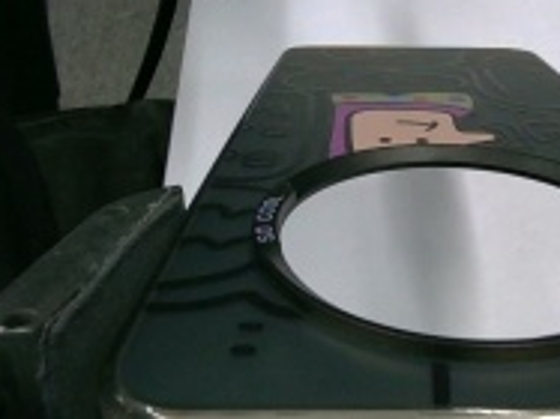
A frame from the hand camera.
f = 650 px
the spot at (x=474, y=70) vs the case at (x=471, y=315) farther: case at (x=471, y=315)
more distant: the spot at (x=229, y=85) or the spot at (x=507, y=61): spot at (x=229, y=85)
distance from the case at (x=471, y=315) to the spot at (x=121, y=193) (centimetres): 22.9
closer: the spot at (x=327, y=202) or the spot at (x=121, y=193): spot at (x=327, y=202)
depth of the spot at (x=453, y=151) (centimetres): 11.9
the spot at (x=453, y=351) camera depth (centimetres): 6.7
